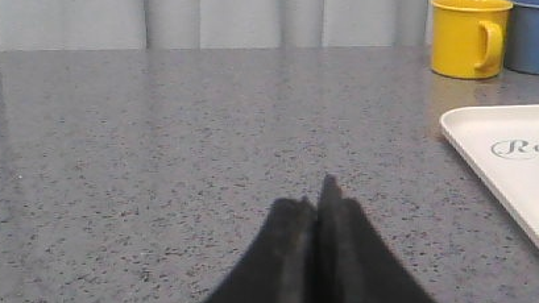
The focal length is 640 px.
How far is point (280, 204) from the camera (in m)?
0.115
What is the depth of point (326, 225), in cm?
11.1
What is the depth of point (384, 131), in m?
0.478
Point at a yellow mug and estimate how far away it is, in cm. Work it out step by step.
Pixel: (468, 21)
Opposite edges: (432, 36), (505, 36)
Span in the image = 505 − 432 = 73 px
Actual span ≈ 7.1 cm
Distance from the camera = focal length × actual span ÷ span in the image = 640 × 7.1 ÷ 73 = 62.2 cm
